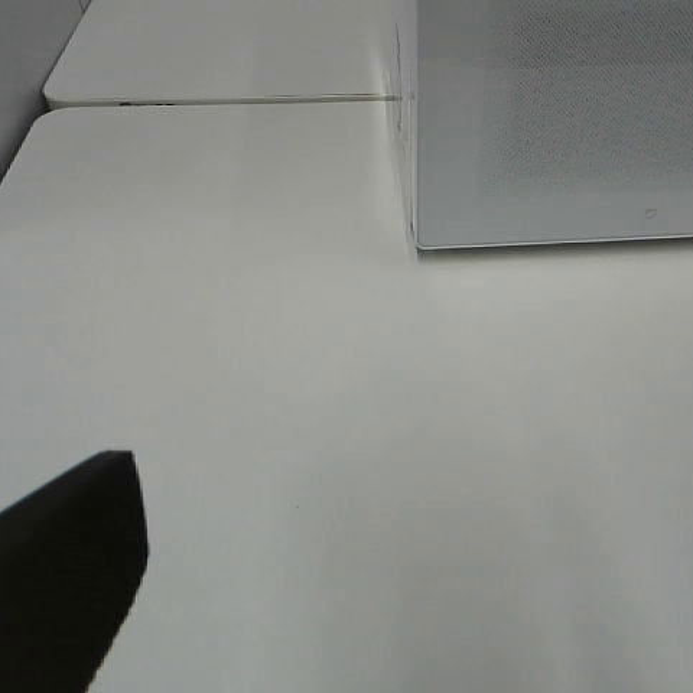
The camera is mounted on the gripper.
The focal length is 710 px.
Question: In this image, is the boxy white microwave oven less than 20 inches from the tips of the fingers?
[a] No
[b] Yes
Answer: b

